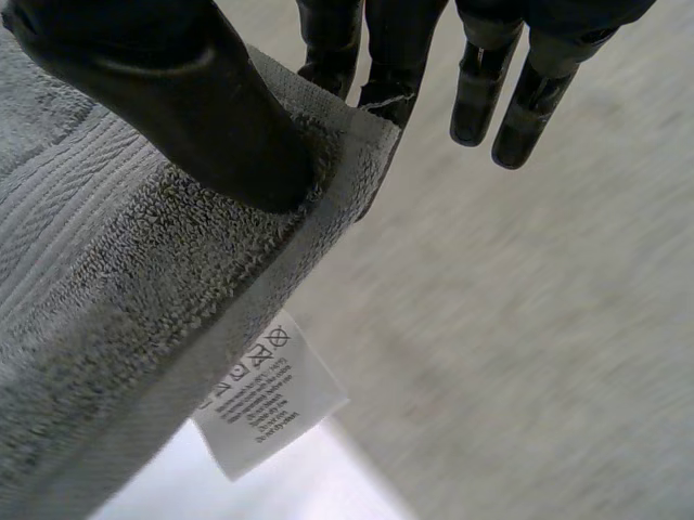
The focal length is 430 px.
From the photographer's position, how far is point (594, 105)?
1.744ft

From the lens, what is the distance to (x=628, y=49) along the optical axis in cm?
52.0

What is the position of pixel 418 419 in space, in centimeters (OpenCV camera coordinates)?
(10.5, 22.9, 59.7)

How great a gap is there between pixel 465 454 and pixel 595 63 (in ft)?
1.756

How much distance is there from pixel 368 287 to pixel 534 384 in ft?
0.831

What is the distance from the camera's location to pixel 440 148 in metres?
0.593

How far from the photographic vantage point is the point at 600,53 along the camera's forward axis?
53.0cm

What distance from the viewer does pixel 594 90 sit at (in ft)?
1.744

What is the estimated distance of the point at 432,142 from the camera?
1.961 ft

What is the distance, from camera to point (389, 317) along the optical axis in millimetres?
613

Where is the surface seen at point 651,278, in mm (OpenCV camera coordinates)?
(370, 27, 508)

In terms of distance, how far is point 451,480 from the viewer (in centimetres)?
58.1

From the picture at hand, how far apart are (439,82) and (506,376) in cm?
41.1

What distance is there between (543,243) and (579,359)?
15.2 cm

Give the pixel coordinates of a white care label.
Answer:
[266, 395]
